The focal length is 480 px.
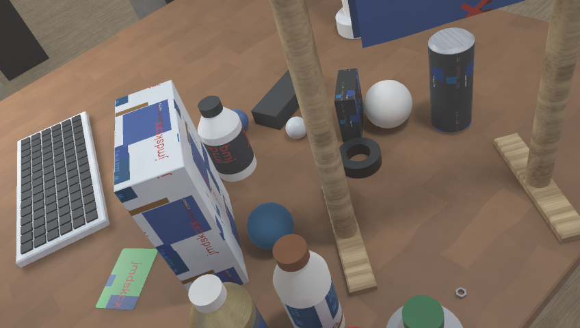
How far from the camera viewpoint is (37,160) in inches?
31.64

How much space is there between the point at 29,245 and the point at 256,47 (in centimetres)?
51.8

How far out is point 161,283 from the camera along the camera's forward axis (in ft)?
1.937

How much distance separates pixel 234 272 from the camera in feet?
1.783

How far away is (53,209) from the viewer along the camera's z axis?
0.709m

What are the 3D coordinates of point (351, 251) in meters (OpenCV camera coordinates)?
(0.070, 0.099, 0.544)

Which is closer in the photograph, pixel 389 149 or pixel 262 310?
pixel 262 310

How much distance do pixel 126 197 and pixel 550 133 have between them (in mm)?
416

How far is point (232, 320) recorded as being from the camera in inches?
16.50

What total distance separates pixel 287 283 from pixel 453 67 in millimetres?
331

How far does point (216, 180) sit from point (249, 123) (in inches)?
7.51

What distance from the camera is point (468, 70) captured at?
0.580 meters

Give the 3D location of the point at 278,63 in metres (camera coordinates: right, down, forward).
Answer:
(-0.020, -0.182, 0.870)

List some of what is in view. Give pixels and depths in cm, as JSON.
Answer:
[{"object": "bottle", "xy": [222, 305], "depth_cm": 41.6}, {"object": "box", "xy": [349, 104], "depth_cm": 63.5}]

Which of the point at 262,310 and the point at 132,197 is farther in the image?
the point at 262,310

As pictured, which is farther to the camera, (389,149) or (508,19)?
(508,19)

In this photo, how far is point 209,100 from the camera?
2.049ft

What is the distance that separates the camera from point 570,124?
61.5cm
